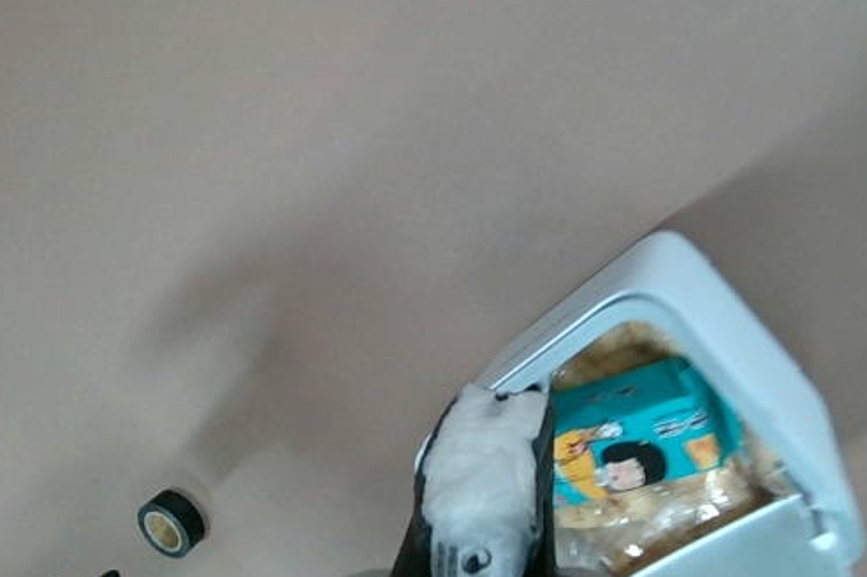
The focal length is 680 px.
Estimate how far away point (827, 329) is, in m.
0.36
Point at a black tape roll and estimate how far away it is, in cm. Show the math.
Location: (169, 521)
Opposite edges: (149, 502), (194, 546)
Apparent size = √((194 − 149)² + (546 − 502)²) = 63 px
Real size ≈ 5.1 cm
Distance = focal length × real size ÷ apparent size = 680 × 5.1 ÷ 63 = 55.0 cm
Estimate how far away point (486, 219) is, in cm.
39.2
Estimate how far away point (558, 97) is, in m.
0.36
